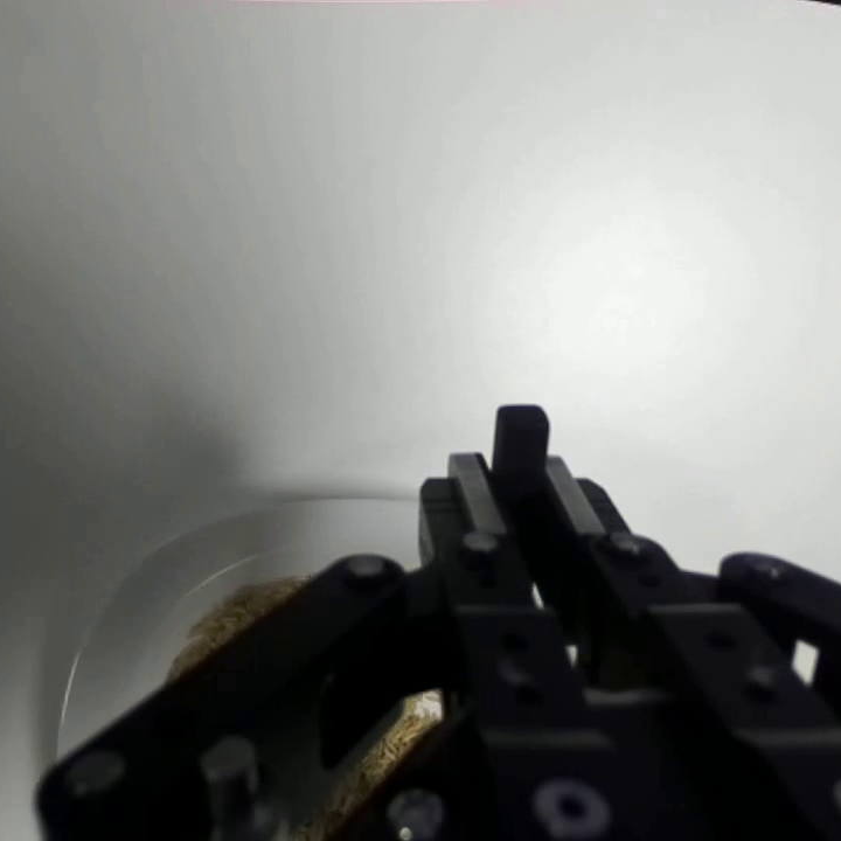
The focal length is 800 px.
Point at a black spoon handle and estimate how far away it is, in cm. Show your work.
Position in the image: (520, 428)
Edge pixels: (514, 504), (524, 404)
Size in the image = √((524 - 514)² + (504 - 404)²) = 100 px
Real size ≈ 2.0 cm
Distance from the camera = focal length · real size / size in the image = 800 · 2.0 / 100 = 16.0 cm
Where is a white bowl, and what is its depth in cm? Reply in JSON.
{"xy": [119, 624], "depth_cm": 28.0}
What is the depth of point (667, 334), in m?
0.307
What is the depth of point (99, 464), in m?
0.297
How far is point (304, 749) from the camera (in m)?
0.104
